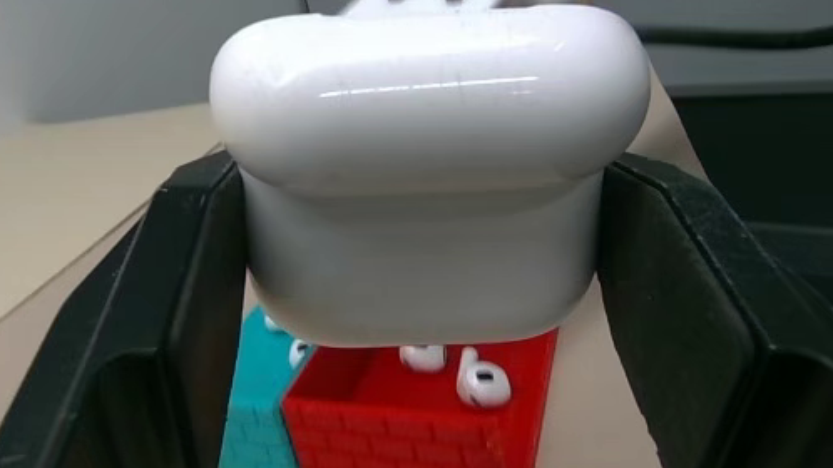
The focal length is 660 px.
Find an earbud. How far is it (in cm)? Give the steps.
Position in the image: (480, 380)
Endpoints: (459, 377), (507, 377)
Size in pixels = 507 − 459 = 48 px
Real size ≈ 1.6 cm
Depth = focal length × real size ÷ size in pixels = 660 × 1.6 ÷ 48 = 22.0 cm
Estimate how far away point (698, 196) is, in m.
0.076
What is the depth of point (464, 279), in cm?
9.0
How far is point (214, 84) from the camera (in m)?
0.080
